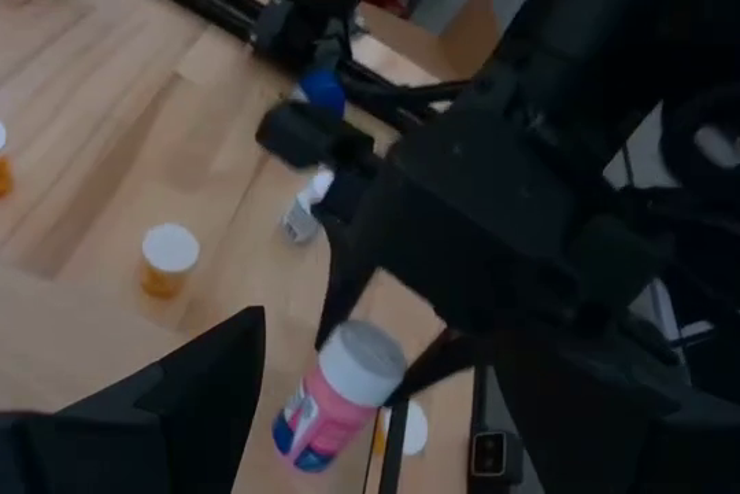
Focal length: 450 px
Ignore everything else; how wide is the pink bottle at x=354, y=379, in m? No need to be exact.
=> approximately 0.04 metres
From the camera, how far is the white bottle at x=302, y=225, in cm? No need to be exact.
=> approximately 49 centimetres
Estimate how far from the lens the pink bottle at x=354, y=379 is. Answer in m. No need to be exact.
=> approximately 0.20 metres
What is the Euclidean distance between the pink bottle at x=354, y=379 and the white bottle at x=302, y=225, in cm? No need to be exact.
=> approximately 30 centimetres
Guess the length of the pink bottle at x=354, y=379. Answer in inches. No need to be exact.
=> approximately 3 inches
